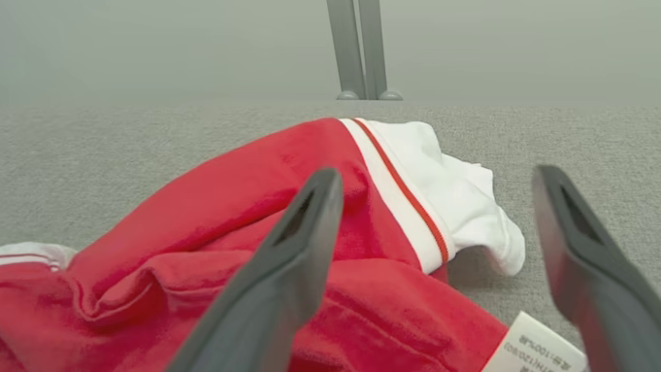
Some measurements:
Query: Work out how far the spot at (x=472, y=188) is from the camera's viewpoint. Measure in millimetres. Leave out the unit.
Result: 231
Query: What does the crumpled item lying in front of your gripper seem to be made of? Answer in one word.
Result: Fabric
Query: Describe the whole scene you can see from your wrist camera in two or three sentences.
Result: A crumpled red garment with white trim lies on a grey, textured surface, with a printed white label showing at the lower right. The two dark grey fingers of my gripper reach in from the bottom of the view, on either side of part of the garment. Behind it is a plain pale grey backdrop with a pair of grey strips or legs at the top centre.
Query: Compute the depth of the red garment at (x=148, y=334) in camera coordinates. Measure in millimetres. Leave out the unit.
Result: 187
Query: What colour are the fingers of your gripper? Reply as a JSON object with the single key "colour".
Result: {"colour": "dark grey"}
